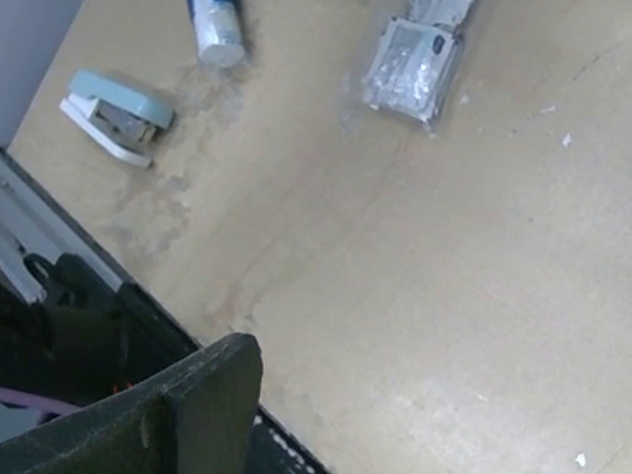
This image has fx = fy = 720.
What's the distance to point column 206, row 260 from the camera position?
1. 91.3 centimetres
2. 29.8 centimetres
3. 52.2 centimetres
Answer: 3
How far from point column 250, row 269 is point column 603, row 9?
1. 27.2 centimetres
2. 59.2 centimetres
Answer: 1
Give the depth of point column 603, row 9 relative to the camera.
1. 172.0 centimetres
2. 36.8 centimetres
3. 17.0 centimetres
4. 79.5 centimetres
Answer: 2
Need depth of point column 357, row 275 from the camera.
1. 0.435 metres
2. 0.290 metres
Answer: 1
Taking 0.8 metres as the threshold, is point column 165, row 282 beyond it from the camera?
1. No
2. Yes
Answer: 1
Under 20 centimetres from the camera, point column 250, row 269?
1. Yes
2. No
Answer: 2
